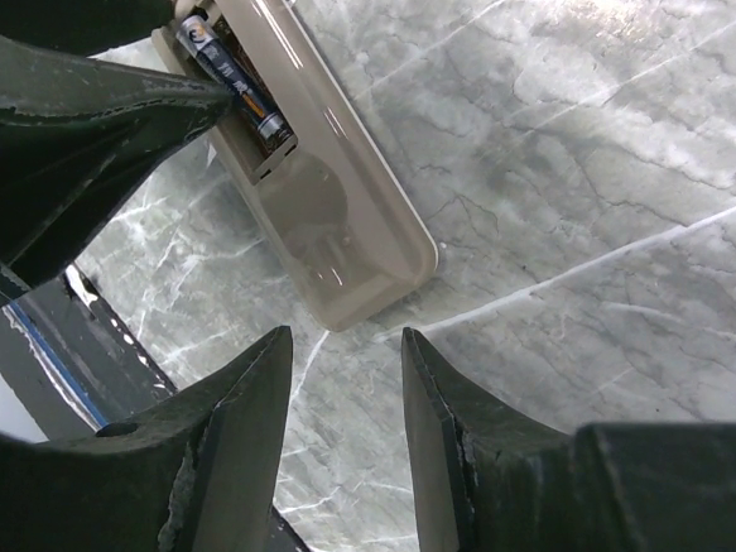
Prompt: Counting pixel columns from the left edge, does the dark grey battery @ <197, 37> come after the middle column?
Response: no

Prompt: Suppose the planner flips the frame vertically. Which side, left or right, holds the dark grey battery @ <197, 37>?
Response: left

